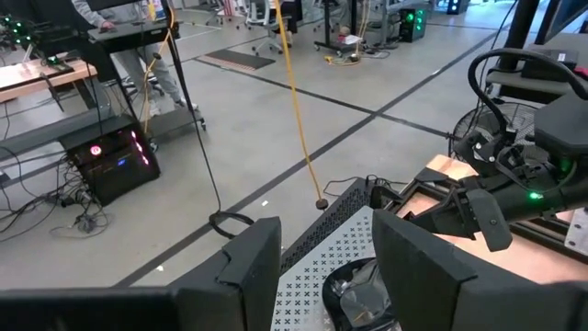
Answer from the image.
Quick sanity check: point (129, 84) more than 4.4 meters out from the camera? Reply YES or NO.
NO
Is point (275, 263) located more distant from the camera compared to point (310, 15)? Reply YES or NO.
NO
Depth-wise, point (186, 72) or point (152, 36): which comes first?
Looking at point (186, 72) and point (152, 36), what sits nearer the lens is point (152, 36).
Is point (533, 99) nearer to the camera than point (368, 42), or the other way round?
In the comparison between point (368, 42) and point (533, 99), the closer to the camera is point (533, 99).
Compute the norm of the vector from point (275, 263) to point (186, 72). Measure in metres.
The Euclidean distance from point (275, 263) to point (186, 72) measures 4.66 meters.
